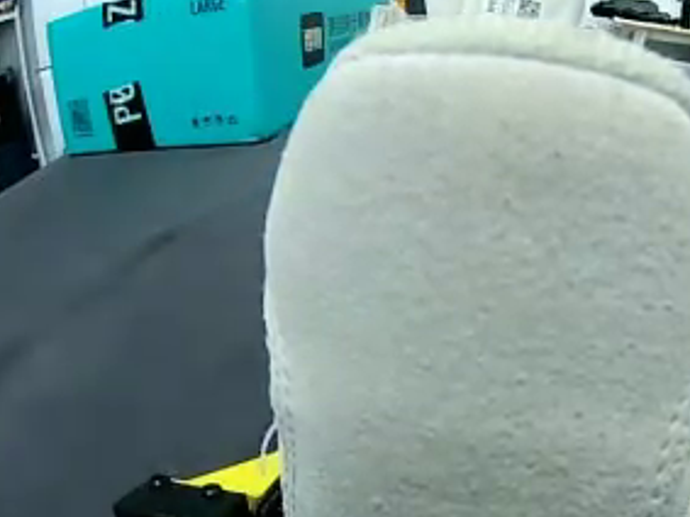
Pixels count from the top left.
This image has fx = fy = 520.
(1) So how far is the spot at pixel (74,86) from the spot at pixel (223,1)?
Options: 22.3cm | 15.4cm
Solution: 22.3cm
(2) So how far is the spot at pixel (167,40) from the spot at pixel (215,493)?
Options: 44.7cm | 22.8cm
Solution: 44.7cm
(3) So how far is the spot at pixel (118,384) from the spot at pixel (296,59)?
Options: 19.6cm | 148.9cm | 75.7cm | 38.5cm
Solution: 38.5cm
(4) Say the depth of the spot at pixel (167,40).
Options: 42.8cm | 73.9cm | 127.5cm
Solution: 42.8cm
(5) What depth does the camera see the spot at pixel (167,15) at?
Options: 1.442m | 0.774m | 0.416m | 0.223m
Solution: 0.416m
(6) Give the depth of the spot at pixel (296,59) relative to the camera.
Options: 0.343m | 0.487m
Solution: 0.487m
